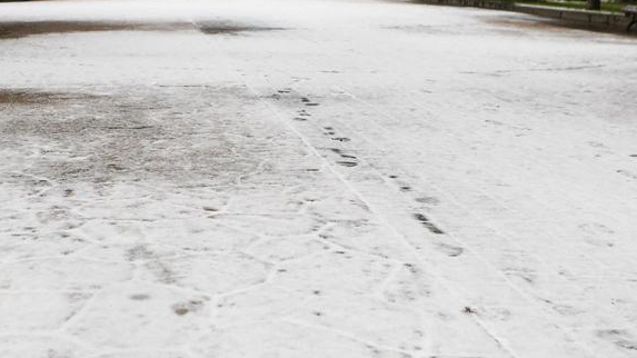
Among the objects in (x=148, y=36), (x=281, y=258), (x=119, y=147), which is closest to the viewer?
(x=281, y=258)

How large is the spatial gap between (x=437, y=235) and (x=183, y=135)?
2584 millimetres

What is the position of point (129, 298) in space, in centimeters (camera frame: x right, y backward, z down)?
(-63, -309, 40)

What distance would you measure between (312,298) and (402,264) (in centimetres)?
52

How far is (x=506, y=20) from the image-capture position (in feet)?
64.4

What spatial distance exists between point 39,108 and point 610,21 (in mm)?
14401

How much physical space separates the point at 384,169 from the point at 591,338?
2.41m

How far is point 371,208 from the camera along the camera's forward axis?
4.33m

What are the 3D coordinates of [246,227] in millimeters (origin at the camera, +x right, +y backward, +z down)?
(-307, -3968, 205)

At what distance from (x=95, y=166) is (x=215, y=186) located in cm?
83

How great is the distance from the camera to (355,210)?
14.1ft

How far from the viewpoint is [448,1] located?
90.7ft

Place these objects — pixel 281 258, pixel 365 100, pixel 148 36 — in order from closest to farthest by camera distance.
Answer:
pixel 281 258
pixel 365 100
pixel 148 36

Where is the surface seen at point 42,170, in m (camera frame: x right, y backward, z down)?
(-1.48, -4.97, -0.05)

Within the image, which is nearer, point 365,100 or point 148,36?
point 365,100

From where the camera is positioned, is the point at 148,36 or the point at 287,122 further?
the point at 148,36

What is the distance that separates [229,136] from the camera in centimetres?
606

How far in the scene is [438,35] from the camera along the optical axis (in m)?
15.3

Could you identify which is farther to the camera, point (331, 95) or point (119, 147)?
point (331, 95)

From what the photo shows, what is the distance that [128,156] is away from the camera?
5.40 meters

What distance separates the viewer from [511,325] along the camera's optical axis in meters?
2.97

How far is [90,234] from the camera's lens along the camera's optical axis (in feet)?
12.5

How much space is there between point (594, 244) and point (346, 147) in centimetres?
217
